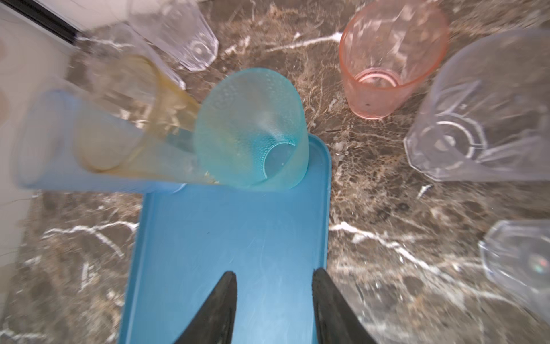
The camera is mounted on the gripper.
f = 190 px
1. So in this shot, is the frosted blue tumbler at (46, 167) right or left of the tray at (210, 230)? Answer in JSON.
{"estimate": "left"}
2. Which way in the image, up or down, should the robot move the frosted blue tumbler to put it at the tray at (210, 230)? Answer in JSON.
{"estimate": "down"}
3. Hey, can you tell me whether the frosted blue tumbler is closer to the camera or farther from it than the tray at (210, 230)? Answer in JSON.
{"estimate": "closer"}
